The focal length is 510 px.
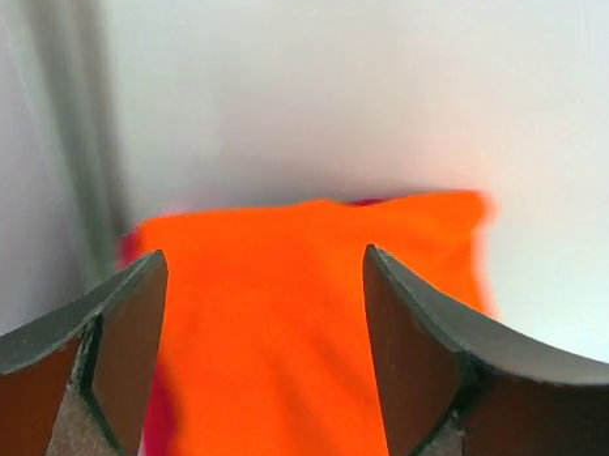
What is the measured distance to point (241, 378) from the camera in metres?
0.281

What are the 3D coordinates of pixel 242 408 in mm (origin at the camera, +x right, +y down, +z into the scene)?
(-34, 96, 277)

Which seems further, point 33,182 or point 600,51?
point 33,182

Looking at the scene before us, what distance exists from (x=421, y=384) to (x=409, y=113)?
213 millimetres

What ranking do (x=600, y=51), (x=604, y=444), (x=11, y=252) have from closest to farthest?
(x=604, y=444) → (x=600, y=51) → (x=11, y=252)

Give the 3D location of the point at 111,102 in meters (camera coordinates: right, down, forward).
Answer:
(-0.118, -0.076, 0.301)

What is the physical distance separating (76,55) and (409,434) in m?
0.246

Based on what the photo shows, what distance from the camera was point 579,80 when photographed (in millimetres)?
253

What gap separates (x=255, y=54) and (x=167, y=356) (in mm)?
170

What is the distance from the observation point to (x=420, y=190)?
1.108 feet

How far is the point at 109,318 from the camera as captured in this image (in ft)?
0.307

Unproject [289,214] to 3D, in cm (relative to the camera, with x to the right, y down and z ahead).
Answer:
(-1.0, -0.8, 32.3)

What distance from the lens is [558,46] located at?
0.239 m

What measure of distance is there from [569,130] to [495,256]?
0.129 metres

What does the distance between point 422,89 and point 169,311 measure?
0.184 meters

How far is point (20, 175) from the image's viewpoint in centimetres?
25.5

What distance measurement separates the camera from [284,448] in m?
0.273

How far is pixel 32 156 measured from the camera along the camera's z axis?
0.861 feet

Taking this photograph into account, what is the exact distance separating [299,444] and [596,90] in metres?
0.234

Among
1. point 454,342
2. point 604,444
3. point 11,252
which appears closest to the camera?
point 604,444

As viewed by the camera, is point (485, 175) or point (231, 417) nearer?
point (231, 417)

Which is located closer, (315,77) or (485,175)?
(315,77)

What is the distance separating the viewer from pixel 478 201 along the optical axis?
0.333 m
